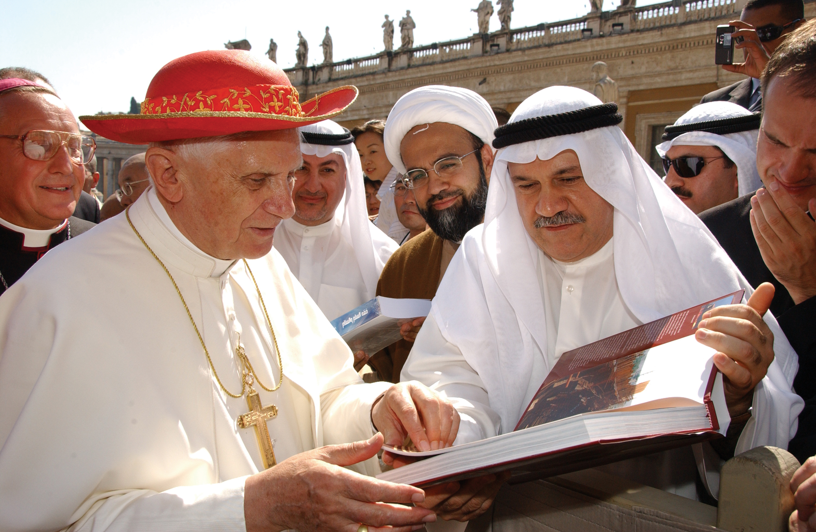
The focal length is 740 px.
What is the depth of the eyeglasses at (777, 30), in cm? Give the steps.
Opposite edges: (755, 30), (802, 19)
Actual span ≈ 12.1 cm
Span in the image = √((802 - 755)² + (30 - 19)²) = 48 px
Depth = focal length · actual span / span in the image = 740 · 12.1 / 48 = 186.5 cm
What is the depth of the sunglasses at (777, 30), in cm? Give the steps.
Opposite edges: (755, 29), (802, 19)
Actual span ≈ 12.2 cm
Span in the image = √((802 - 755)² + (29 - 19)²) = 48 px
Depth = focal length · actual span / span in the image = 740 · 12.2 / 48 = 188.1 cm
